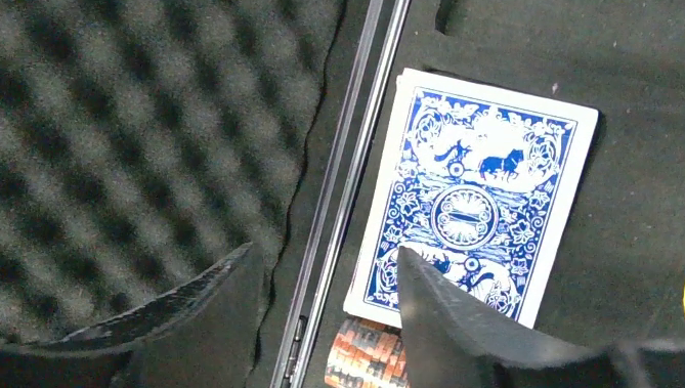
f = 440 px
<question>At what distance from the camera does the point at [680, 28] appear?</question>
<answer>around 15.3 cm</answer>
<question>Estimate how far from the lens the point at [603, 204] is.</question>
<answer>around 15.1 cm</answer>
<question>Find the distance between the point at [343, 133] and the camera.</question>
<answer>around 17.6 cm</answer>
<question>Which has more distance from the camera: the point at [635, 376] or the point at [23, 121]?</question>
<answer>the point at [23, 121]</answer>
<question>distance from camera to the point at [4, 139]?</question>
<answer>around 14.5 cm</answer>
